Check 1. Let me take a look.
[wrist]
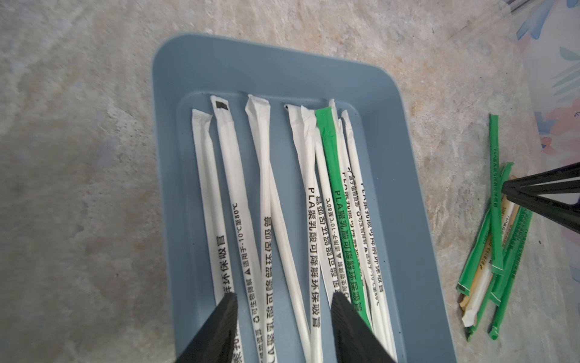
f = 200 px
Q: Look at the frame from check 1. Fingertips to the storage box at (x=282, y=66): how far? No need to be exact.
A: 13 centimeters
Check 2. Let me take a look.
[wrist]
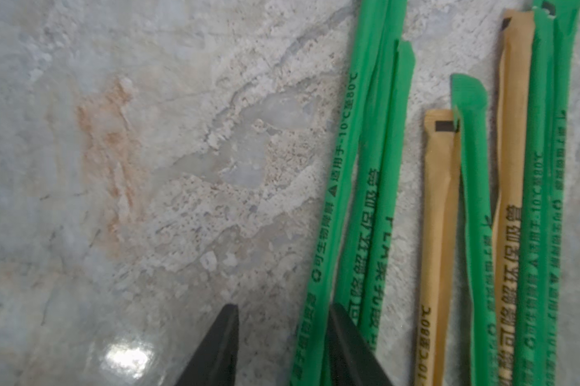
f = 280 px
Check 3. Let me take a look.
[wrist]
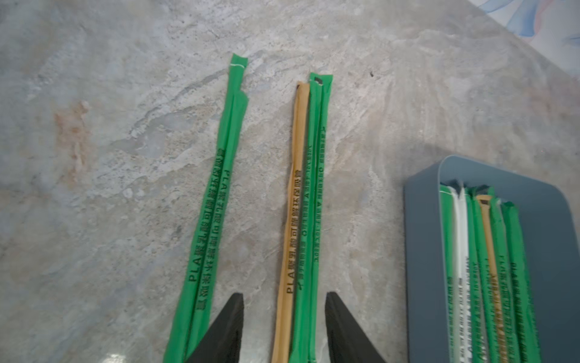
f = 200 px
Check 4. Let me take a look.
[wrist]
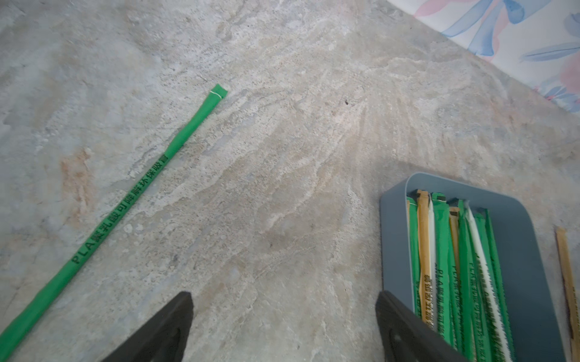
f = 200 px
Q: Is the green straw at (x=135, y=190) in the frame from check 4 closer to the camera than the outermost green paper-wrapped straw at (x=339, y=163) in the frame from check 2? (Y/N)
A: N
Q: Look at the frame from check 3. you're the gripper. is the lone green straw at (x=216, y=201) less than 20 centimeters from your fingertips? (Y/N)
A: Y
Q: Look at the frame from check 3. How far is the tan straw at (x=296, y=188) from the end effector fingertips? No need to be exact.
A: 9 centimeters
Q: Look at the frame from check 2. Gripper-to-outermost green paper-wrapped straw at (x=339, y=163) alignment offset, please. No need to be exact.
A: 2 centimeters to the right / 4 centimeters up
